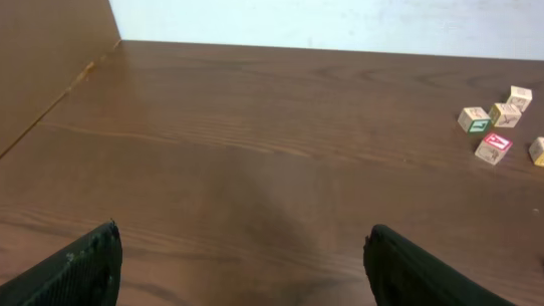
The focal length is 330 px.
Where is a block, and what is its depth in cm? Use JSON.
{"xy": [495, 145], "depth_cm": 46.0}
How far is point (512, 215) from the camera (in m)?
0.41
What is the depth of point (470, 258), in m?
0.37
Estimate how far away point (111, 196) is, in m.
0.47
